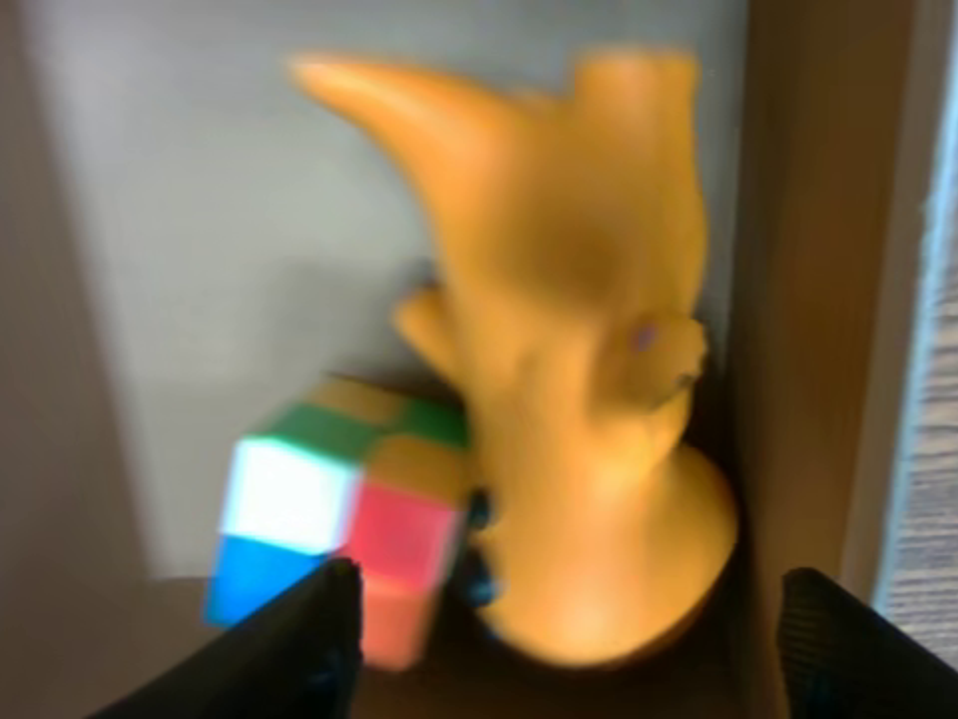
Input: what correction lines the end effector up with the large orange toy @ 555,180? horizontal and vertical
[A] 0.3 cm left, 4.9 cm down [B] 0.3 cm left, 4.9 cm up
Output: B
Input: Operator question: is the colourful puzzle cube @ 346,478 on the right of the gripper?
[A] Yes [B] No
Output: B
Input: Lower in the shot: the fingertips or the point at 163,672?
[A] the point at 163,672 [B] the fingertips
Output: A
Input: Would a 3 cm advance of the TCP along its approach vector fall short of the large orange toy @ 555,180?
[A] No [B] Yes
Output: B
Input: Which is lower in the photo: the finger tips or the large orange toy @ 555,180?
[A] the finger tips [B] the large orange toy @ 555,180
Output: A
